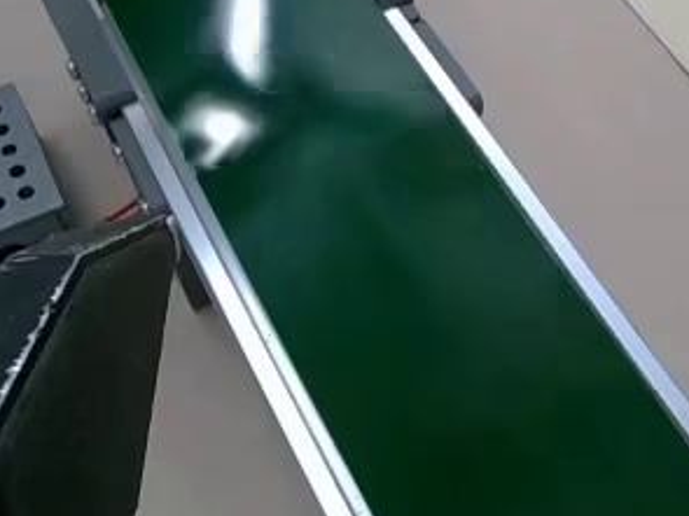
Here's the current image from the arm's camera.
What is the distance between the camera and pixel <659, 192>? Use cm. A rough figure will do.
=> ~33 centimetres.
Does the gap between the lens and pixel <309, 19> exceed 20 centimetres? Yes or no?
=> Yes.
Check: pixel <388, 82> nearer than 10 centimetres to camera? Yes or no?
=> No.
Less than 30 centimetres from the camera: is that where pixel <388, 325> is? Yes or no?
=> Yes.
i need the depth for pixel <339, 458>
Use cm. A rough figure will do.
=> ~21 centimetres.
